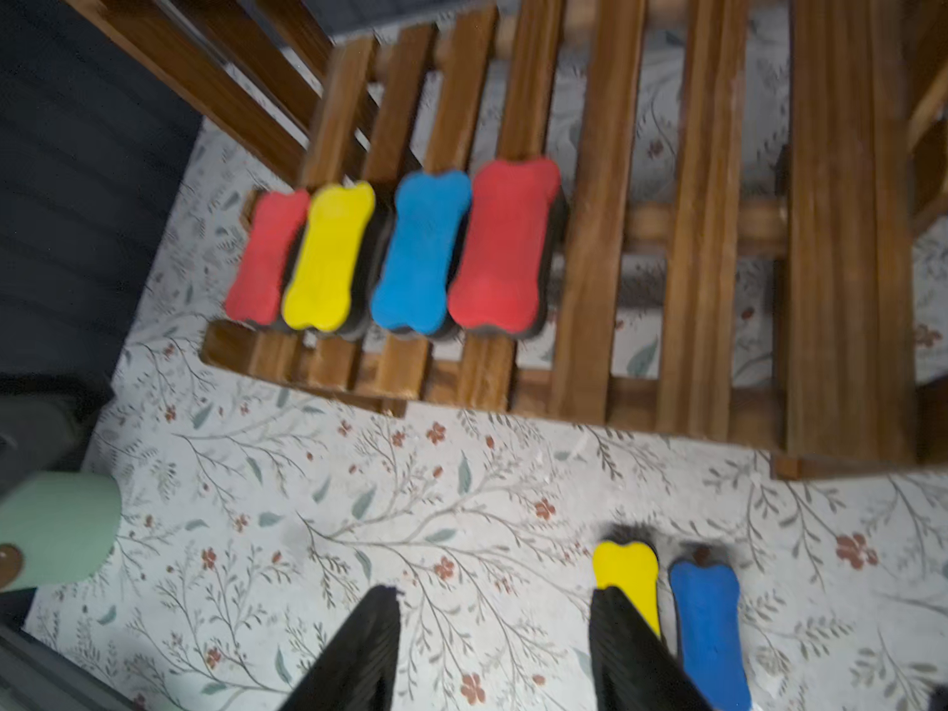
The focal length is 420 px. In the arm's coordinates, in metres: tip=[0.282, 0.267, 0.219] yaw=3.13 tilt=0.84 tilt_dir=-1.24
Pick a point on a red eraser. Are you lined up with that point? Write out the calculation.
Red eraser: at (281, 209)
Where the gripper would land, going straight down: (606, 549)
Gap right in the picture: about -0.139 m
Gap up in the picture: about 0.161 m
Picture right, in the arm's axes = (cos(yaw), sin(yaw)) = (cos(3.13), sin(3.13)) = (-1.000, 0.012)
Picture up, in the arm's axes = (-sin(yaw), cos(yaw)) = (-0.012, -1.000)
Move = gap right * picture right + gap up * picture up = -0.139 * (-1.000, 0.012) + 0.161 * (-0.012, -1.000) = (0.137, -0.163) m
Goal = tip + move = (0.282, 0.267) + (0.137, -0.163) = (0.419, 0.104) m
Distance to move = sqrt(0.137^2 + (-0.163)^2) = 0.213 m
Lined up (within 0.02 m)? 0.213 >= 0.02, so no
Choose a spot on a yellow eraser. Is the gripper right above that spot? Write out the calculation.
Yellow eraser: at (318, 292)
Where the gripper would land, going straight down: (606, 549)
Gap right in the picture: about -0.108 m
Gap up in the picture: about 0.113 m
Picture right, in the arm's axes = (cos(yaw), sin(yaw)) = (cos(3.13), sin(3.13)) = (-1.000, 0.012)
Picture up, in the arm's axes = (-sin(yaw), cos(yaw)) = (-0.012, -1.000)
Move = gap right * picture right + gap up * picture up = -0.108 * (-1.000, 0.012) + 0.113 * (-0.012, -1.000) = (0.107, -0.114) m
Goal = tip + move = (0.282, 0.267) + (0.107, -0.114) = (0.389, 0.153) m
Distance to move = sqrt(0.107^2 + (-0.114)^2) = 0.156 m
Lined up (within 0.02 m)? 0.156 >= 0.02, so no
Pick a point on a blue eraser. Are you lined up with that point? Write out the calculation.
Blue eraser: at (431, 199)
Where the gripper would land, going straight down: (606, 549)
Gap right in the picture: about -0.050 m
Gap up in the picture: about 0.146 m
Picture right, in the arm's axes = (cos(yaw), sin(yaw)) = (cos(3.13), sin(3.13)) = (-1.000, 0.012)
Picture up, in the arm's axes = (-sin(yaw), cos(yaw)) = (-0.012, -1.000)
Move = gap right * picture right + gap up * picture up = -0.050 * (-1.000, 0.012) + 0.146 * (-0.012, -1.000) = (0.048, -0.147) m
Goal = tip + move = (0.282, 0.267) + (0.048, -0.147) = (0.330, 0.120) m
Distance to move = sqrt(0.048^2 + (-0.147)^2) = 0.155 m
Lined up (within 0.02 m)? 0.155 >= 0.02, so no
